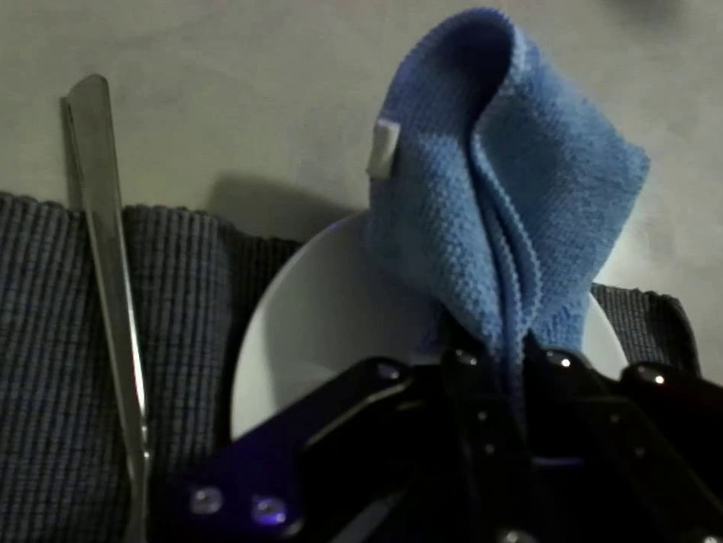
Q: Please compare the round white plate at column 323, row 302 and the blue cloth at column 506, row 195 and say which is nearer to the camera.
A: the blue cloth
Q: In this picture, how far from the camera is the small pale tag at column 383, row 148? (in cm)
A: 14.5 centimeters
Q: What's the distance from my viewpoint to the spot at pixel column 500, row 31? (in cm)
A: 14.4 centimeters
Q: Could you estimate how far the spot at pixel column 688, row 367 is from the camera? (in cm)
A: 21.7 centimeters
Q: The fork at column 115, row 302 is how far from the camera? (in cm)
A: 15.3 centimeters
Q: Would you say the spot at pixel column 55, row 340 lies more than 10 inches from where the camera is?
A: no
